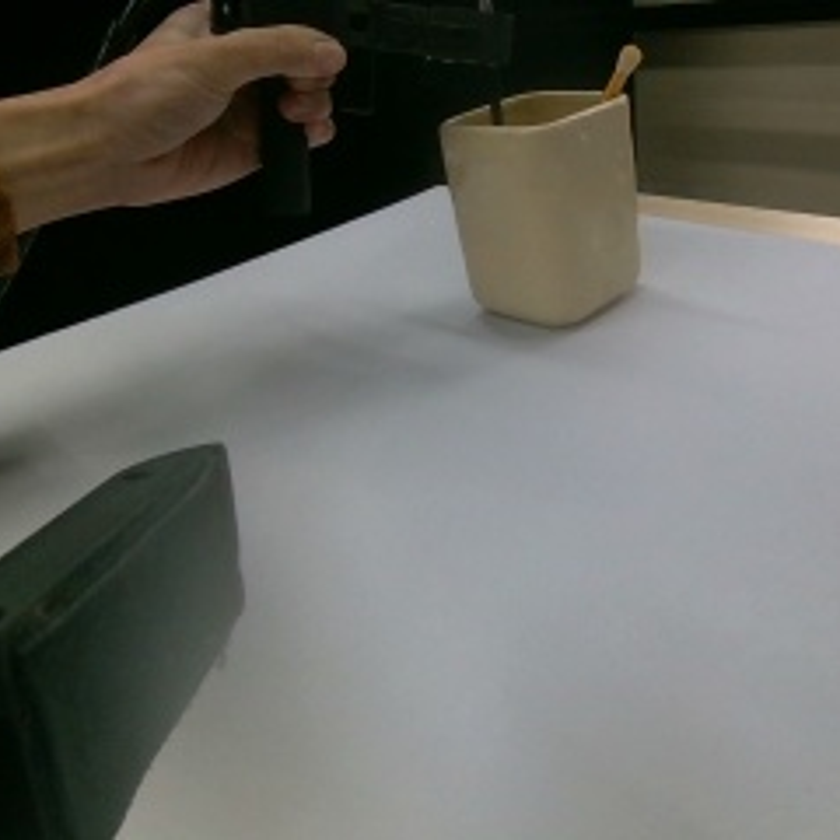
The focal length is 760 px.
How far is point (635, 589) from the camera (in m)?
0.250
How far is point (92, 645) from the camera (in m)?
0.060
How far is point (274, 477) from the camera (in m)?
0.338
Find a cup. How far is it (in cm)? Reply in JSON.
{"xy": [544, 187], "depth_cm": 37.5}
